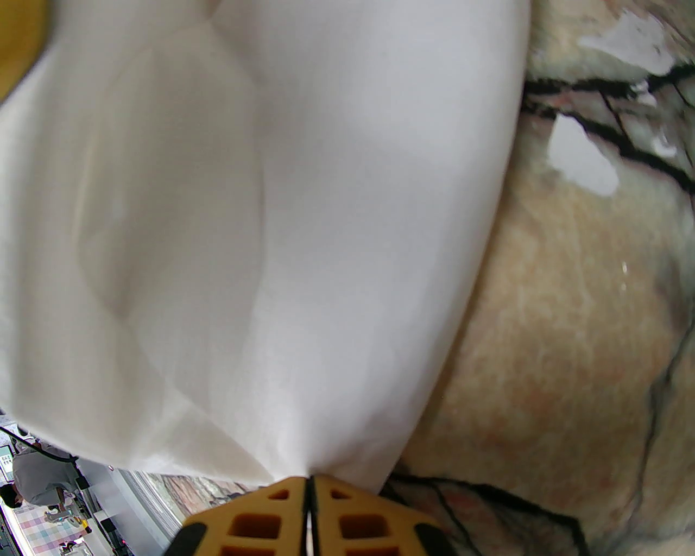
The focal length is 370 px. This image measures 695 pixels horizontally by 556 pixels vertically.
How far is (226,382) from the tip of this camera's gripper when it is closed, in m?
0.035

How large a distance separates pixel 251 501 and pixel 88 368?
80 millimetres

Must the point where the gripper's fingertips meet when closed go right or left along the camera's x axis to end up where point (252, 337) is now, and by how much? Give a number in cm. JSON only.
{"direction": "left", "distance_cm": 1.8}

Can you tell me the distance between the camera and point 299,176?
77mm

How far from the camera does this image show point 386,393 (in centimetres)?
7.6

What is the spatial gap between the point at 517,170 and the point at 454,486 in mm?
69

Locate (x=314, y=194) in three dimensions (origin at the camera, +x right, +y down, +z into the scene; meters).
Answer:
(0.000, -0.018, 0.076)

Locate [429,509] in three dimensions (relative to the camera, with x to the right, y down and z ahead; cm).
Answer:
(3.0, 5.8, 7.5)

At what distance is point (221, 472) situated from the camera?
109 mm

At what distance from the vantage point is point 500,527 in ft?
0.204

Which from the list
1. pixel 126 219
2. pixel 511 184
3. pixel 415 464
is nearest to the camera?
pixel 511 184

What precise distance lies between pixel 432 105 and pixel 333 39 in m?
0.027

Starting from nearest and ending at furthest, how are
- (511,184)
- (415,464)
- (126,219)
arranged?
(511,184) < (415,464) < (126,219)

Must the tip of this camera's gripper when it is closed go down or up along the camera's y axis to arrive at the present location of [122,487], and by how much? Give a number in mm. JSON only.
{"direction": "down", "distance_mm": 160}

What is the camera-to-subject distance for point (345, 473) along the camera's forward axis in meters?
0.086

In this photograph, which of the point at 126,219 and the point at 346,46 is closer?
the point at 346,46

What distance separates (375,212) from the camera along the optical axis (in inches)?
2.76

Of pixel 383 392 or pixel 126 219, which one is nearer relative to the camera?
pixel 383 392

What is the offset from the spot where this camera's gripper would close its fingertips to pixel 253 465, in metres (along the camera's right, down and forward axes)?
(-0.021, 0.010, 0.015)

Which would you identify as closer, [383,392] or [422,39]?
[422,39]

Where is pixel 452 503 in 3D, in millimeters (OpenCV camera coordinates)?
(34, 54, 70)

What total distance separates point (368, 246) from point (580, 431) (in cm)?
5.9

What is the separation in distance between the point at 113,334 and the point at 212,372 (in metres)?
0.040

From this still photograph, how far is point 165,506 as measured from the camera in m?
0.207

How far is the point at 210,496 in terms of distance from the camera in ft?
0.490

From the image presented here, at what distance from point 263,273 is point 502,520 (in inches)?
3.36

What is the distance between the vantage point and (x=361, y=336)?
0.252ft
